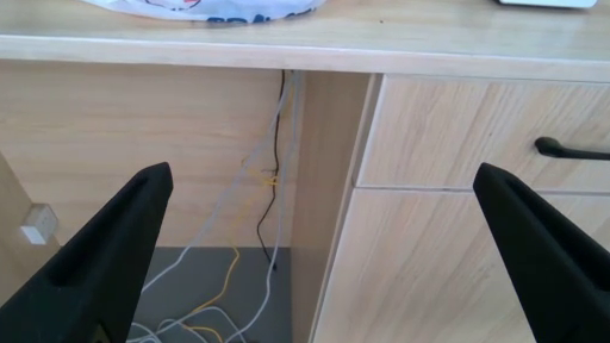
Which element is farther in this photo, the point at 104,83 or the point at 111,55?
the point at 104,83

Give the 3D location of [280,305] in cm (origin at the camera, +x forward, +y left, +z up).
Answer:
(110.8, 7.3, -38.7)

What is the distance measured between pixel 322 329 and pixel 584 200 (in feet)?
1.30

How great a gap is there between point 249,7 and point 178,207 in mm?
885

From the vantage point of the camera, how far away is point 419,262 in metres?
0.49

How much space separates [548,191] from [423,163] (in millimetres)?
145

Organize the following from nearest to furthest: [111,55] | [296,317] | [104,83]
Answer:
[111,55], [104,83], [296,317]

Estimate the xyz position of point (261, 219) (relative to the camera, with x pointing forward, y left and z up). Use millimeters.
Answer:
(1137, 130, -144)

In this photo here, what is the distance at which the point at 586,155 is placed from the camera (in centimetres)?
35.6

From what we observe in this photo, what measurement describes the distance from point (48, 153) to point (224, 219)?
47.4cm

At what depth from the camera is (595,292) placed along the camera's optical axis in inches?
3.15

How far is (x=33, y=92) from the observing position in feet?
2.73

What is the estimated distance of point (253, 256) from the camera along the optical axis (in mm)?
1192

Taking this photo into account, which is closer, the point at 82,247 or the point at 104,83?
the point at 82,247

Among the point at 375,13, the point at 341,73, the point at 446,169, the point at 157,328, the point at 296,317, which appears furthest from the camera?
the point at 157,328

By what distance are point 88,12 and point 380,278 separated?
0.43m

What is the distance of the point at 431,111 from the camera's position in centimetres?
34.3

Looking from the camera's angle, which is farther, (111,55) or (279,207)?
(279,207)

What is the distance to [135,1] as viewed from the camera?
0.951 feet

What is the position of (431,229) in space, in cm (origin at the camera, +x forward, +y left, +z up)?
(44.5, -14.2, -6.6)

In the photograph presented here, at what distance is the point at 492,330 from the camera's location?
0.64 m

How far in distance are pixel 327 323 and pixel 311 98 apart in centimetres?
38.0

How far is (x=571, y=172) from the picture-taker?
0.39 meters
